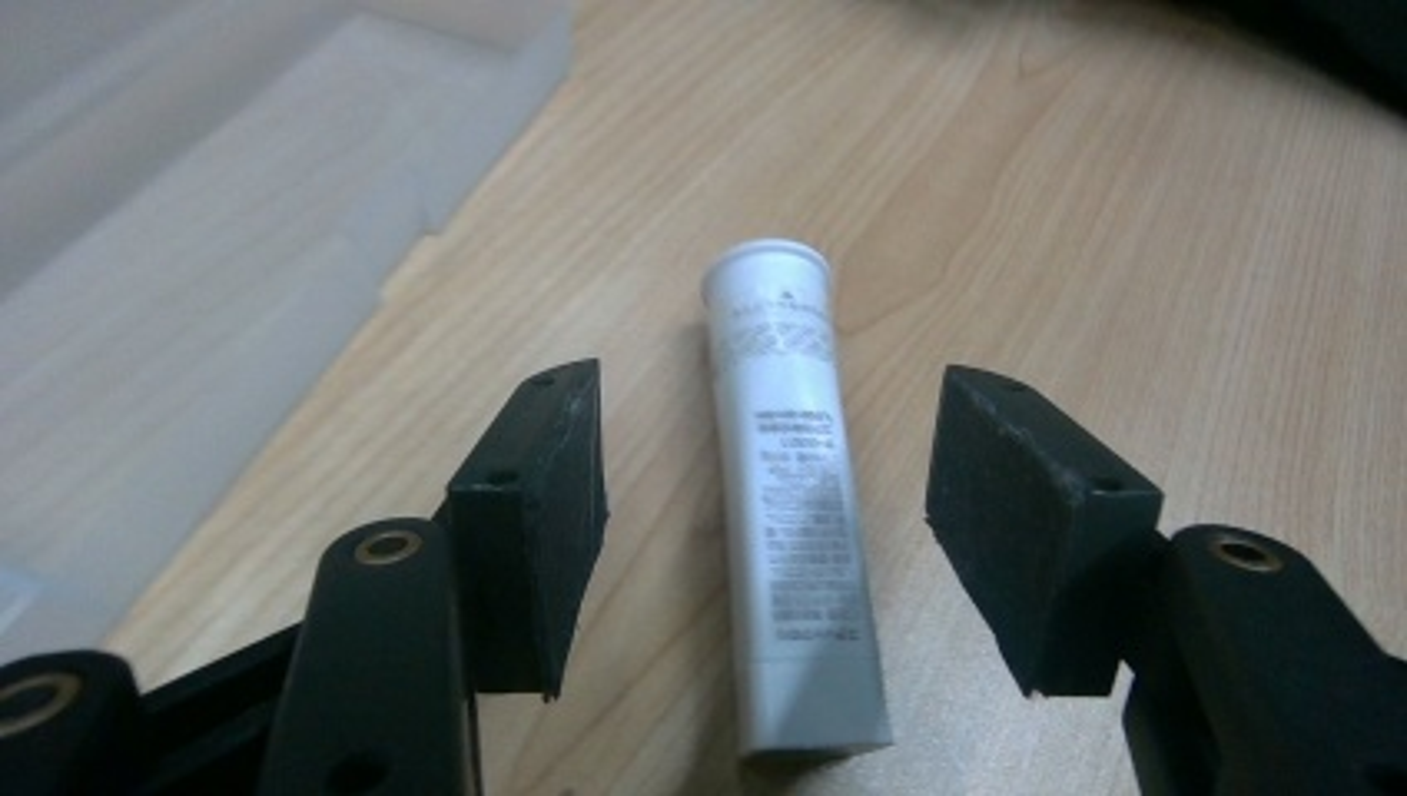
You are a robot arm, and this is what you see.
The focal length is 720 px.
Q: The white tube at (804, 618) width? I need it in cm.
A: 2.1 cm
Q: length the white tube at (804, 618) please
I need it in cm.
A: 8.9 cm
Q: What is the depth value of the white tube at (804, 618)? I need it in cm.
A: 10.7 cm
